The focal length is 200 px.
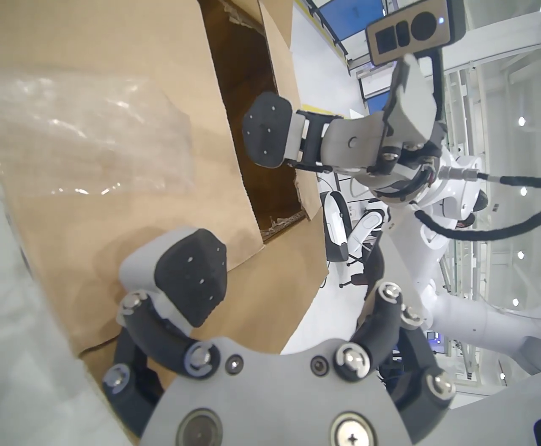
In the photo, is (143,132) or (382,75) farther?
(382,75)

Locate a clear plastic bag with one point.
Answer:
(84, 134)

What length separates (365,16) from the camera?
3.112 meters

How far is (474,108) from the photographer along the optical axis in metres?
4.654

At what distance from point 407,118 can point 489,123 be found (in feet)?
24.125

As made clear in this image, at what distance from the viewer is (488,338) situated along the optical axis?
0.361 m

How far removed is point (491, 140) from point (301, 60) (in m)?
5.582

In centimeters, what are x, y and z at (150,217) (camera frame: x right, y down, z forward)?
(-7.1, -0.3, 11.1)

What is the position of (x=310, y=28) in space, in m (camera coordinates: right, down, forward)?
(0.505, -2.904, 2.848)

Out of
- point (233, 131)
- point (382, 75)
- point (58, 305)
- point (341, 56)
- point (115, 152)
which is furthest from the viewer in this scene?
point (382, 75)

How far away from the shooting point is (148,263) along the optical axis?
7.8 cm

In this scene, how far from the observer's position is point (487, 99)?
4.416 m

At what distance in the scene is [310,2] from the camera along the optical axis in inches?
107.51

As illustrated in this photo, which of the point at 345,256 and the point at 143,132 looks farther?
the point at 345,256

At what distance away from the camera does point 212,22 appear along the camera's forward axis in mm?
201

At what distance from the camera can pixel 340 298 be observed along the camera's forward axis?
2699 millimetres

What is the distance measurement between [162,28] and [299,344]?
2.173 metres

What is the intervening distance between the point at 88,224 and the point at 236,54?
0.931 ft
